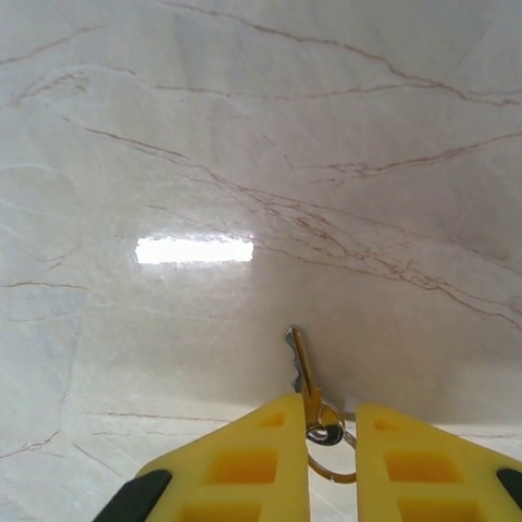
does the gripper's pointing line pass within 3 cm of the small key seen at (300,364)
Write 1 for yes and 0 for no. 1
